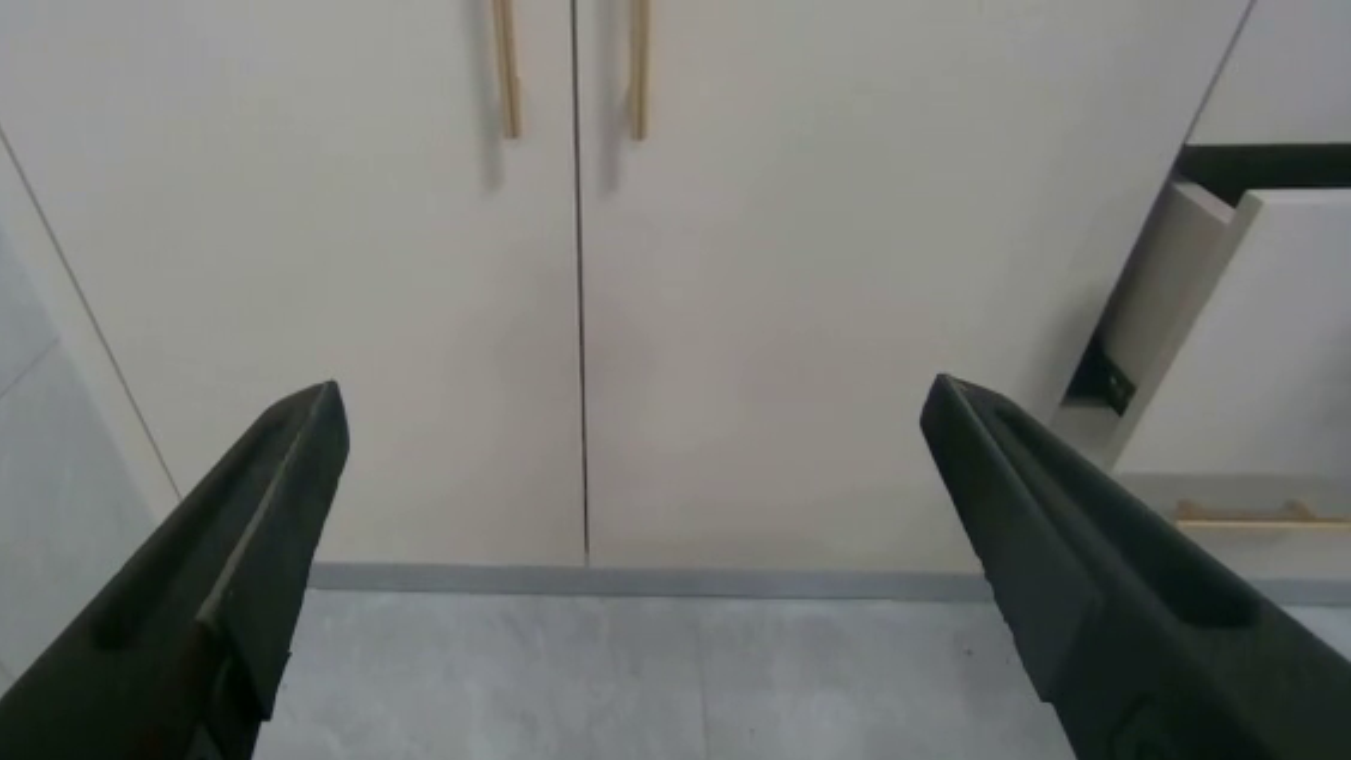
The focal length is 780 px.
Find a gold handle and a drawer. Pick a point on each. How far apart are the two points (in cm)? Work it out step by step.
Gold handle: at (1316, 523), depth ≈ 72.3 cm
Drawer: at (1225, 324), depth ≈ 50.8 cm
Difference in the image plane ≈ 30.1 cm
Depth difference = 72.3 - 50.8 = 21.5 cm
Distance = √(difference in the image plane² + depth difference²) = √(30.1² + 21.5²) = 37.0 cm
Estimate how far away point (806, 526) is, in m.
0.771
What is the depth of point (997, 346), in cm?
63.0
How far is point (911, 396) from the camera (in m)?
0.665
